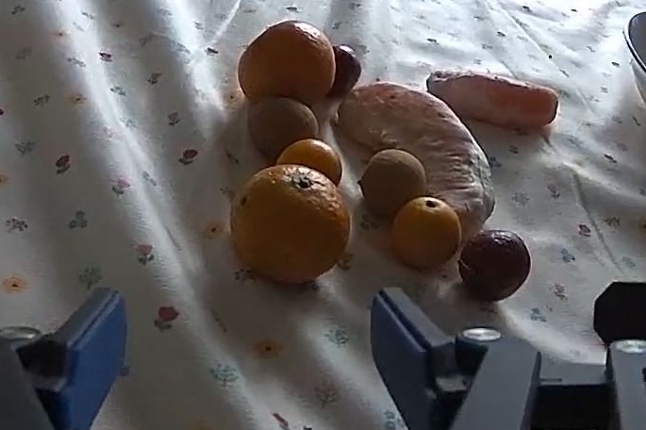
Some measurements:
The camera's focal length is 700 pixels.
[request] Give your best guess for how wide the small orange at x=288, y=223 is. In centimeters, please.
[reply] 3.9 cm
